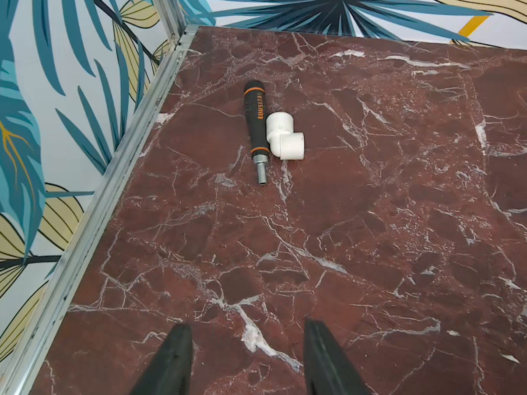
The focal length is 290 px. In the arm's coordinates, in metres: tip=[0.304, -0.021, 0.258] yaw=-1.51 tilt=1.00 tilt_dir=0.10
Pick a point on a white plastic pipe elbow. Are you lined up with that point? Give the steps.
White plastic pipe elbow: at (284, 140)
Where the gripper would land if lowered straight down: (263, 346)
Offset right in the picture ≈ 0.035 m
Offset up in the picture ≈ 0.219 m
Picture right, in the arm's axes = (cos(yaw), sin(yaw)) = (cos(-1.51), sin(-1.51)) = (0.061, -0.998)
Picture up, in the arm's axes = (-sin(yaw), cos(yaw)) = (0.998, 0.061)
Move = offset right × picture right + offset up × picture up = 0.035 × (0.061, -0.998) + 0.219 × (0.998, 0.061) = (0.221, -0.022) m
New position = tip + move = (0.304, -0.021) + (0.221, -0.022) = (0.525, -0.043) m
Length of the move = √(0.221² + (-0.022)²) = 0.222 m
Lined up (within 0.02 m)? 0.222 ≥ 0.02, so no
